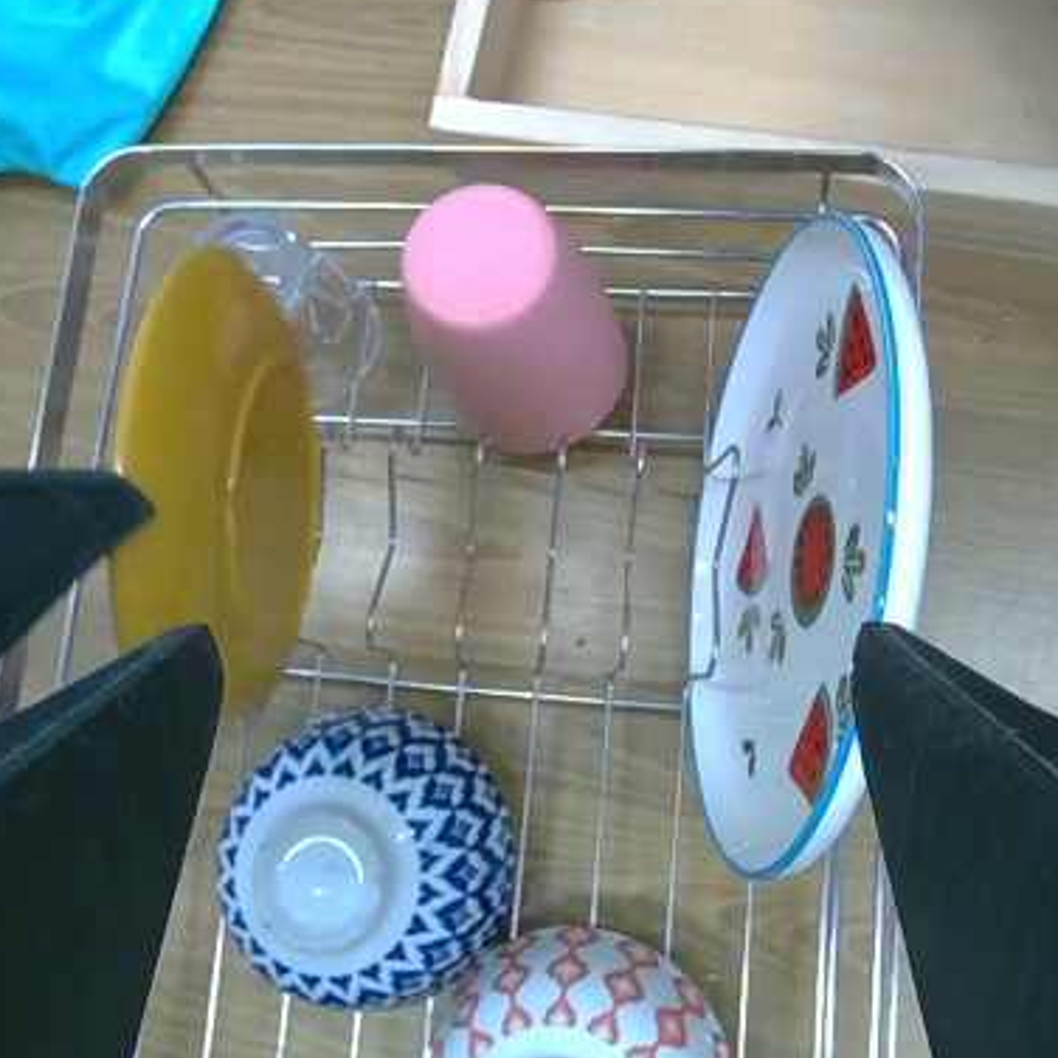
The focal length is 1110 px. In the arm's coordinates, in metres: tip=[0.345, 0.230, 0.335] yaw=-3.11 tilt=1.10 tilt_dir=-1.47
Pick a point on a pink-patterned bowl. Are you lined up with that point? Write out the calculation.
Pink-patterned bowl: at (578, 1050)
Going straight down, the gripper lands at: (678, 721)
Offset right in the image ~ -0.032 m
Offset up in the image ~ -0.110 m
Image right, in the arm's axes = (cos(yaw), sin(yaw)) = (cos(-3.11), sin(-3.11)) = (-1.000, -0.032)
Image up, in the arm's axes = (-sin(yaw), cos(yaw)) = (0.032, -1.000)
Move = offset right * image right + offset up * image up = -0.032 * (-1.000, -0.032) + (-0.110) * (0.032, -1.000) = (0.028, 0.111) m
Target = tip + move = (0.345, 0.230) + (0.028, 0.111) = (0.373, 0.341) m
Length of the move = sqrt(0.028**2 + 0.111**2) = 0.114 m
Lined up (within 0.02 m)? 0.114 >= 0.02, so no
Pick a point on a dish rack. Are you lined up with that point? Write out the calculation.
Dish rack: at (502, 597)
Going straight down, the gripper lands at: (678, 721)
Offset right in the image ~ -0.074 m
Offset up in the image ~ 0.053 m
Image right, in the arm's axes = (cos(yaw), sin(yaw)) = (cos(-3.11), sin(-3.11)) = (-1.000, -0.032)
Image up, in the arm's axes = (-sin(yaw), cos(yaw)) = (0.032, -1.000)
Move = offset right * image right + offset up * image up = -0.074 * (-1.000, -0.032) + 0.053 * (0.032, -1.000) = (0.076, -0.051) m
Target = tip + move = (0.345, 0.230) + (0.076, -0.051) = (0.421, 0.179) m
Length of the move = sqrt(0.076**2 + (-0.051)**2) = 0.092 m
Lined up (within 0.02 m)? 0.092 >= 0.02, so no
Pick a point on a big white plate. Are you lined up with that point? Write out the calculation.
Big white plate: at (823, 431)
Going straight down, the gripper lands at: (678, 721)
Offset right in the image ~ 0.056 m
Offset up in the image ~ 0.086 m
Image right, in the arm's axes = (cos(yaw), sin(yaw)) = (cos(-3.11), sin(-3.11)) = (-1.000, -0.032)
Image up, in the arm's axes = (-sin(yaw), cos(yaw)) = (0.032, -1.000)
Move = offset right * image right + offset up * image up = 0.056 * (-1.000, -0.032) + 0.086 * (0.032, -1.000) = (-0.053, -0.088) m
Target = tip + move = (0.345, 0.230) + (-0.053, -0.088) = (0.292, 0.142) m
Length of the move = sqrt((-0.053)**2 + (-0.088)**2) = 0.103 m
Lined up (within 0.02 m)? 0.103 >= 0.02, so no
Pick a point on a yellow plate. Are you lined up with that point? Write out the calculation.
Yellow plate: at (215, 443)
Going straight down, the gripper lands at: (678, 721)
Offset right in the image ~ -0.105 m
Offset up in the image ~ 0.067 m
Image right, in the arm's axes = (cos(yaw), sin(yaw)) = (cos(-3.11), sin(-3.11)) = (-1.000, -0.032)
Image up, in the arm's axes = (-sin(yaw), cos(yaw)) = (0.032, -1.000)
Move = offset right * image right + offset up * image up = -0.105 * (-1.000, -0.032) + 0.067 * (0.032, -1.000) = (0.107, -0.064) m
Target = tip + move = (0.345, 0.230) + (0.107, -0.064) = (0.452, 0.166) m
Length of the move = sqrt(0.107**2 + (-0.064)**2) = 0.125 m
Lined up (within 0.02 m)? 0.125 >= 0.02, so no
